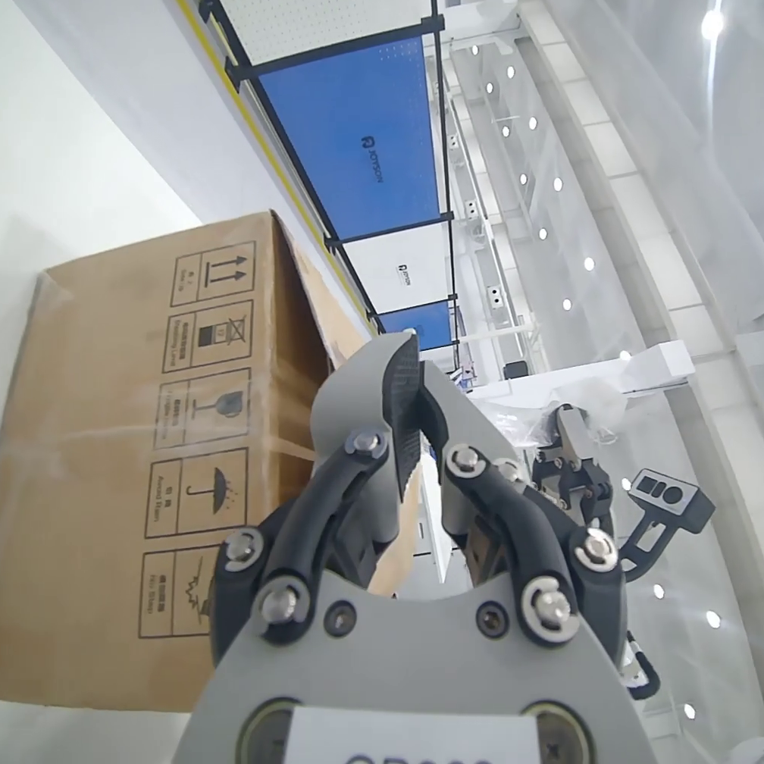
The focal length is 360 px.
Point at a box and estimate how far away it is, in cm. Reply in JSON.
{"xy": [170, 367], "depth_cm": 17.5}
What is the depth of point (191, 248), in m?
0.199
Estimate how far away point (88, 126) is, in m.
0.271
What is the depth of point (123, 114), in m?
1.068
